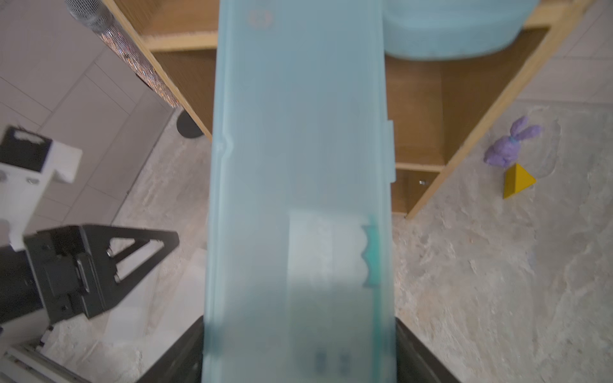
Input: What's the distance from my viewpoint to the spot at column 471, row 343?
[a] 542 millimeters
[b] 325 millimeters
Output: b
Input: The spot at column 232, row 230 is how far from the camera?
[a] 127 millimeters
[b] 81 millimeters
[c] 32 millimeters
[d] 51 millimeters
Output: b
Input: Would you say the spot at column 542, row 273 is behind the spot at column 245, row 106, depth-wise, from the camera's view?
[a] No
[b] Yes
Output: b
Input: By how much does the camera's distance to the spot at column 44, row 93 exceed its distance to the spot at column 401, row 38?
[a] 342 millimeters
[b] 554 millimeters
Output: a
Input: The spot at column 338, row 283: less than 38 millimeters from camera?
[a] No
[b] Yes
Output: a
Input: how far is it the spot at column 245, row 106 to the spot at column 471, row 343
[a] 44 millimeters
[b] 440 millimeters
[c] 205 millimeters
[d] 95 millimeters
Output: b
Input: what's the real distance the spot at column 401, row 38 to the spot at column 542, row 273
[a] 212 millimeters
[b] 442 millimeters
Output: b
